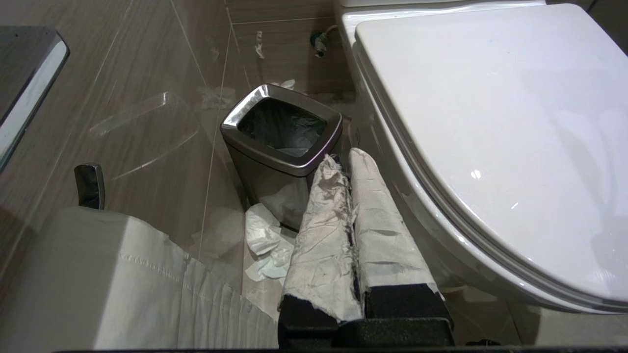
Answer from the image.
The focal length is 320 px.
Q: Which lies at a shorter distance from the camera: the surface at <545, 94> or the surface at <601, 300>? Format: JSON
A: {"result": "surface at <601, 300>"}
Q: What distance is there between the surface at <514, 109> and the surface at <545, 94> (mm)? No need to be exact. Format: JSON
A: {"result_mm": 61}
Q: Now find how far the surface at <212, 144> is from the surface at <480, 179>. Give it in mm. No need to be exact. Format: JSON
A: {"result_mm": 529}
